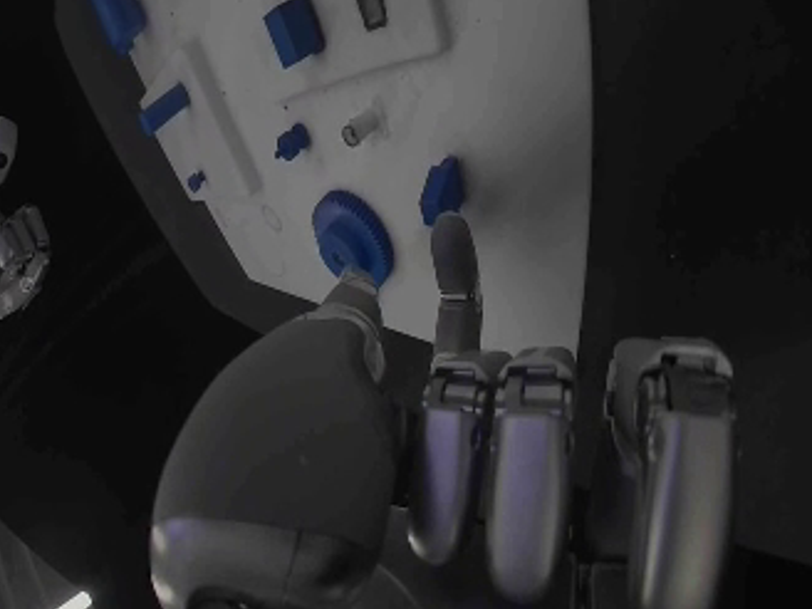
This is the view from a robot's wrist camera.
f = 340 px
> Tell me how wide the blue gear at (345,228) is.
~6.0 cm
